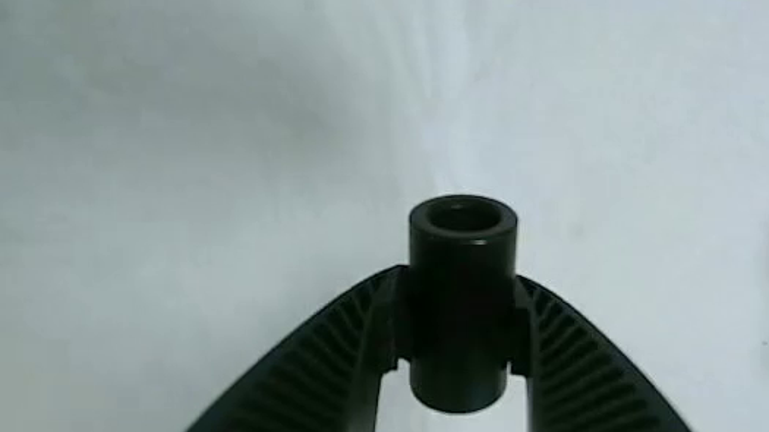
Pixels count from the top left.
Please work out how wide the black sleeve at (462, 322) is. [m]
Answer:
0.025 m
Give me the longest visible dimension of the black sleeve at (462, 322). [m]
Answer:
0.045 m
